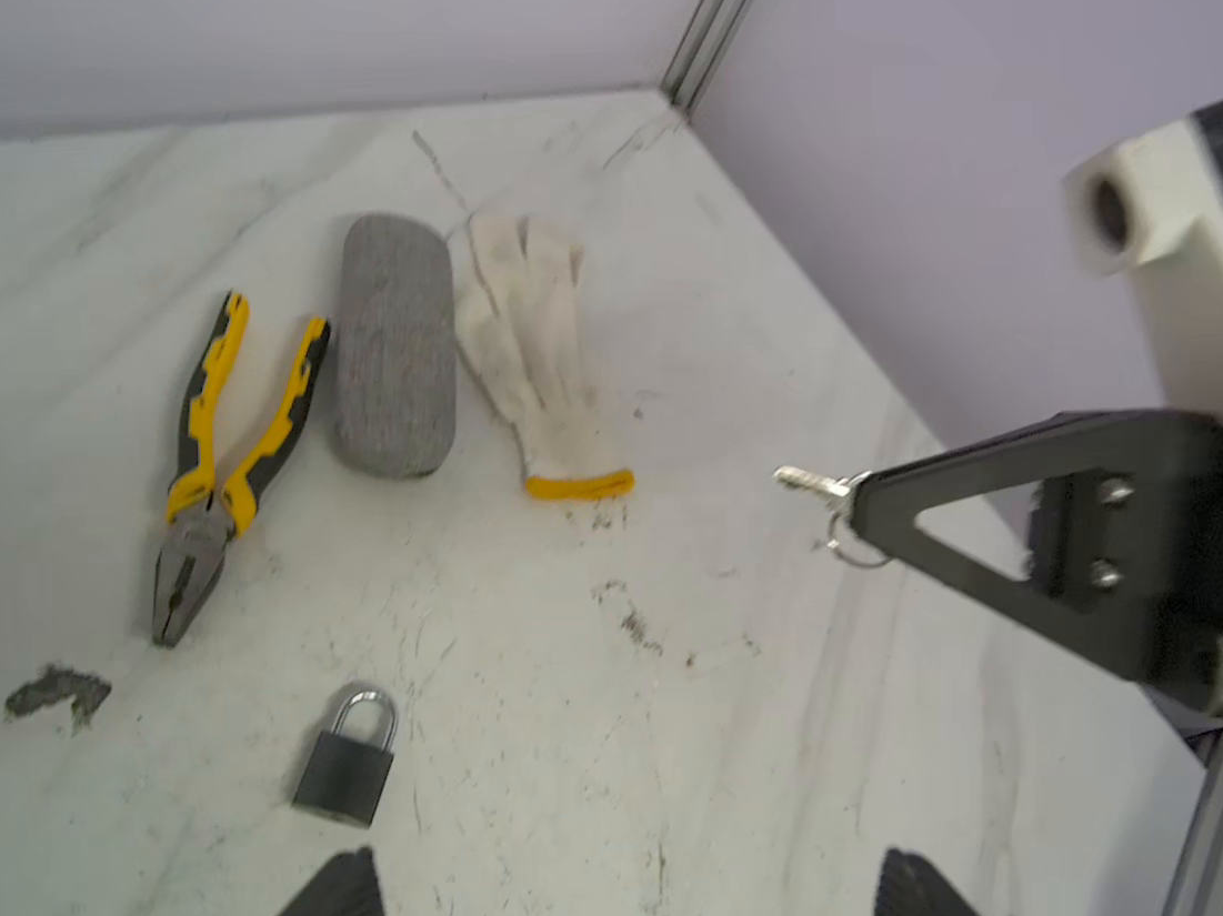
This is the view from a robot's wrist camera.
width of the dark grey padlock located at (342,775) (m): 0.033
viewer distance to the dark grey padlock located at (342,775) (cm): 30.5
